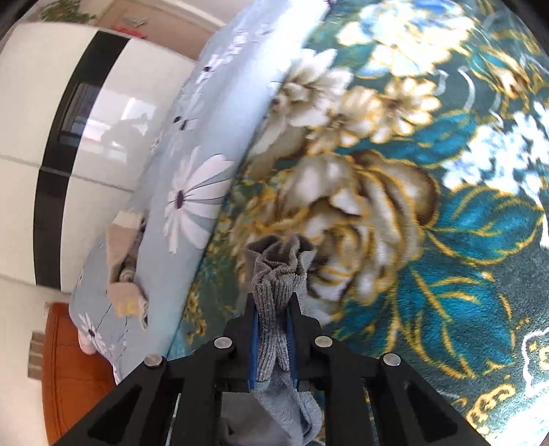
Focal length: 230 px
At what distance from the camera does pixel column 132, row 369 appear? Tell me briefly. About 21.6 inches.
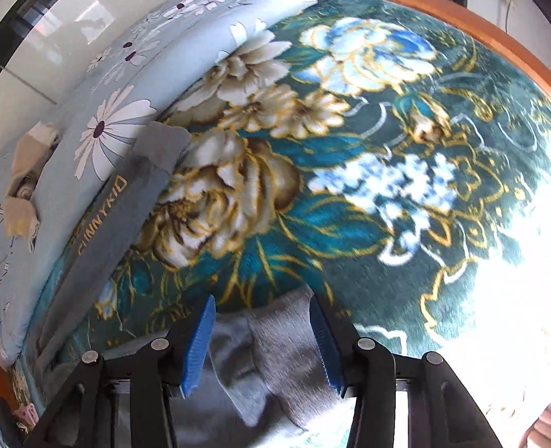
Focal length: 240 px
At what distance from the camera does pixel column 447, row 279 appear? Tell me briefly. About 5.9 inches.
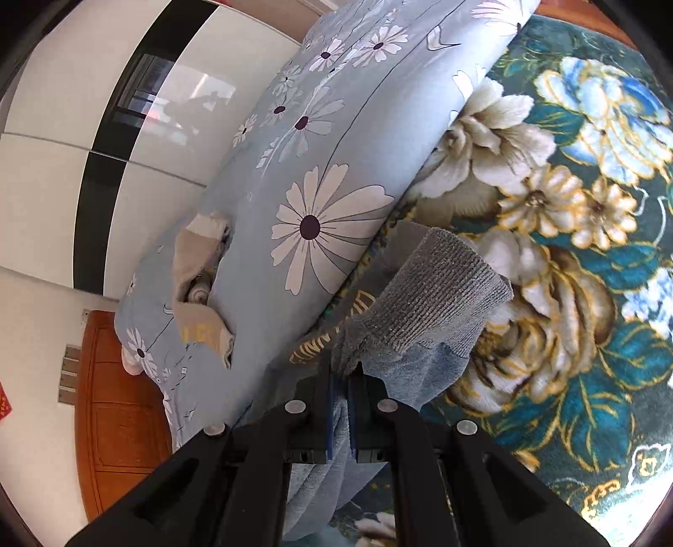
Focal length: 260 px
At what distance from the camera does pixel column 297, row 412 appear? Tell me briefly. About 3.0 inches.
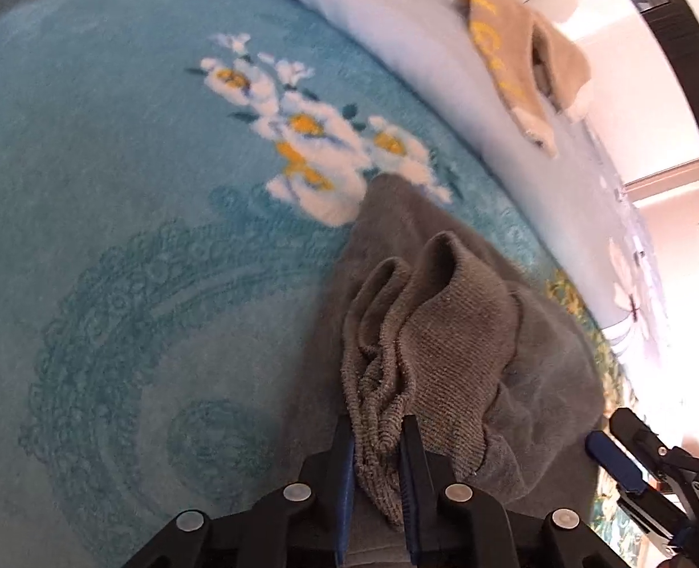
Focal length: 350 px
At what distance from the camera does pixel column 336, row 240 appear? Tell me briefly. About 8.2 inches.
